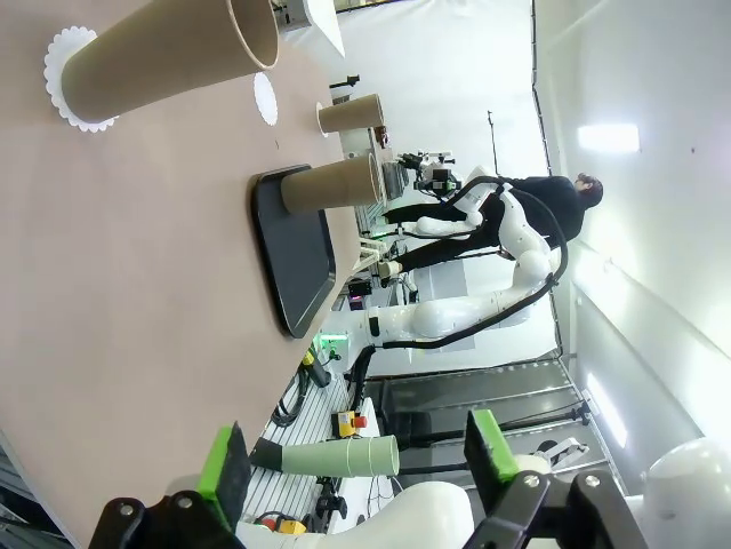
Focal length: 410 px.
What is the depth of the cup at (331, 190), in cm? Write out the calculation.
True size ≈ 7.0 cm
Edges: (327, 165), (334, 207)
Size in pixels = √((334 − 327)² + (207 − 165)²) = 43 px
Depth = focal length × true size ÷ size in pixels = 410 × 7.0 ÷ 43 = 66.7 cm
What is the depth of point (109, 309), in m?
0.272
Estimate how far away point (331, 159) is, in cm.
112.7
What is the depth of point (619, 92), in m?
2.038
